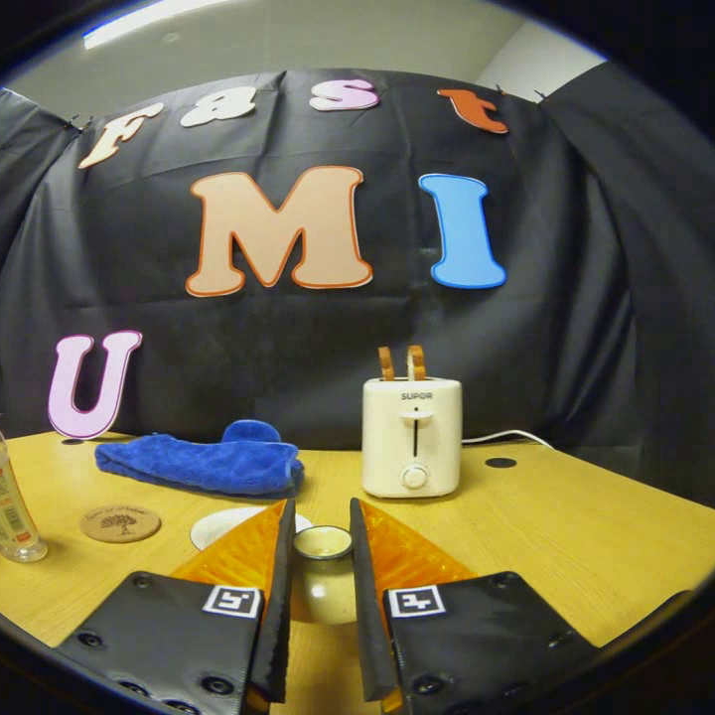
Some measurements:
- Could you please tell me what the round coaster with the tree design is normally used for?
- It is normally placed under a cup or glass to protect the table surface.
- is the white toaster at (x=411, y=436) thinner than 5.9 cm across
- No
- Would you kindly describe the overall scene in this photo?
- The photo is a wide, fisheye view of a light wooden tabletop holding several household items, with a black cloth hung behind it. Large colourful letters are attached to the cloth, and a two-fingered gripper with orange and black parts reaches in from the bottom.
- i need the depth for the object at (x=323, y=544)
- 11.3 cm
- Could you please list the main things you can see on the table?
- On the table there are a toaster with bread in it, a blue towel, a round coaster, a white disc-like item, a cup and part of a bottle.
